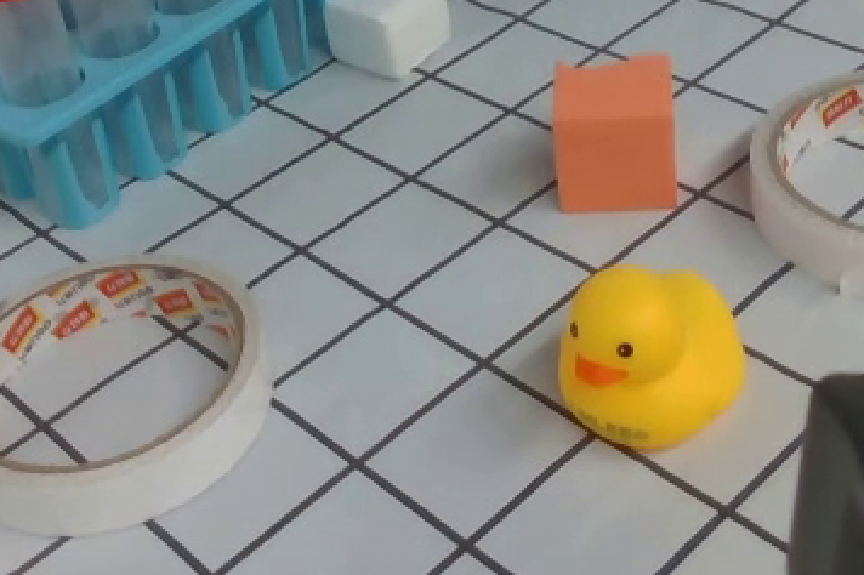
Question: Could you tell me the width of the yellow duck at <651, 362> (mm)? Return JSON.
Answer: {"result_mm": 50}

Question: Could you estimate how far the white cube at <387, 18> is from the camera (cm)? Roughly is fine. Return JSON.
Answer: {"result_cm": 54}

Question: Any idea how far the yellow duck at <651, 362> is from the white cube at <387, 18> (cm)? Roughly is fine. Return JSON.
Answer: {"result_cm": 20}

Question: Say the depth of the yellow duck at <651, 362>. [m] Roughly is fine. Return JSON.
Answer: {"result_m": 0.38}

